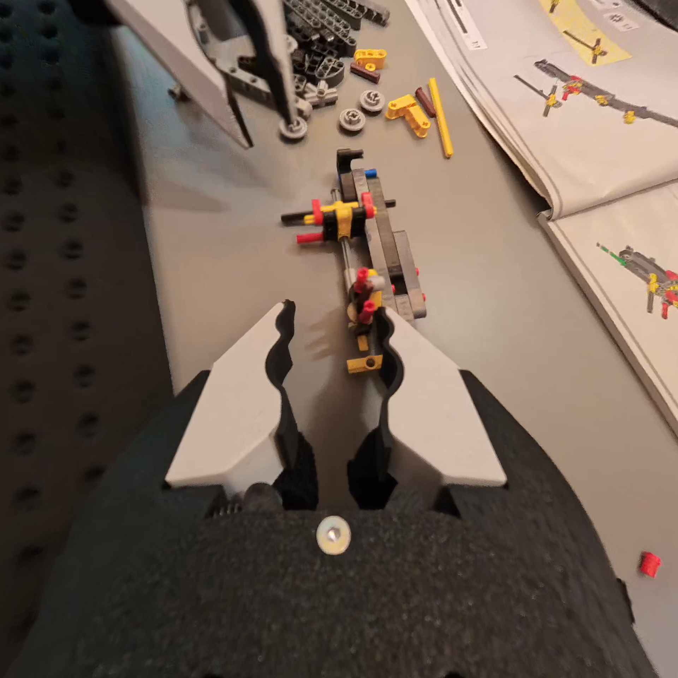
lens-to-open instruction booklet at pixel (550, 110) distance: 8.4 inches
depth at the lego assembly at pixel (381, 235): 6.5 inches
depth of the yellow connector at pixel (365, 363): 5.8 inches
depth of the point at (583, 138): 8.0 inches
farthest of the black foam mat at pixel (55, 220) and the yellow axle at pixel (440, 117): the yellow axle
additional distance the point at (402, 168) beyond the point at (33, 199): 2.1 inches
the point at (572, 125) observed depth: 8.2 inches
